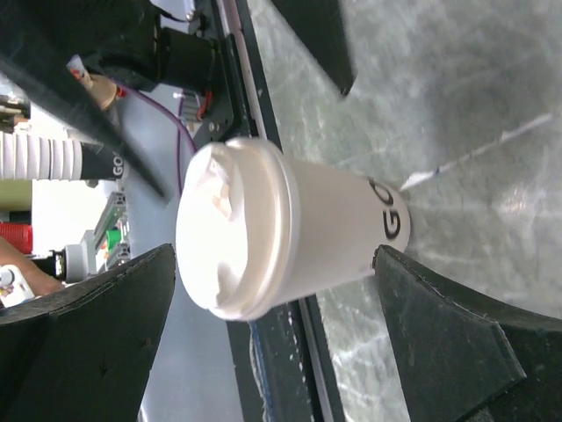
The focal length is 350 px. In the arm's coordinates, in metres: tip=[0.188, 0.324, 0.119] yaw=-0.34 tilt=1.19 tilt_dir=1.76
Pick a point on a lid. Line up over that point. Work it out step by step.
Lid: at (233, 229)
Where the gripper would land: (275, 251)
Offset right in the picture ~ -0.001 m
Offset up in the picture ~ 0.010 m
Picture right, in the arm's axes = (cos(yaw), sin(yaw)) = (cos(-0.34), sin(-0.34)) = (0.943, -0.333)
Picture up, in the arm's axes = (-sin(yaw), cos(yaw)) = (0.333, 0.943)
Move = offset right * picture right + offset up * picture up = -0.001 * (0.943, -0.333) + 0.010 * (0.333, 0.943) = (0.002, 0.010) m
New position = tip + move = (0.188, 0.324) + (0.002, 0.010) = (0.190, 0.334) m
Length of the move = sqrt(0.002**2 + 0.010**2) = 0.010 m
Lined up to begin with (within 0.02 m)? 0.010 < 0.02, so yes
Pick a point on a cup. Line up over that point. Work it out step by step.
Cup: at (276, 229)
Where the gripper would land: (275, 251)
Offset right in the picture ~ 0.009 m
Offset up in the picture ~ 0.010 m
Picture right, in the arm's axes = (cos(yaw), sin(yaw)) = (cos(-0.34), sin(-0.34)) = (0.943, -0.333)
Picture up, in the arm's axes = (-sin(yaw), cos(yaw)) = (0.333, 0.943)
Move = offset right * picture right + offset up * picture up = 0.009 * (0.943, -0.333) + 0.010 * (0.333, 0.943) = (0.012, 0.006) m
New position = tip + move = (0.188, 0.324) + (0.012, 0.006) = (0.200, 0.330) m
Length of the move = sqrt(0.012**2 + 0.006**2) = 0.013 m
Lined up to begin with (within 0.02 m)? 0.013 < 0.02, so yes
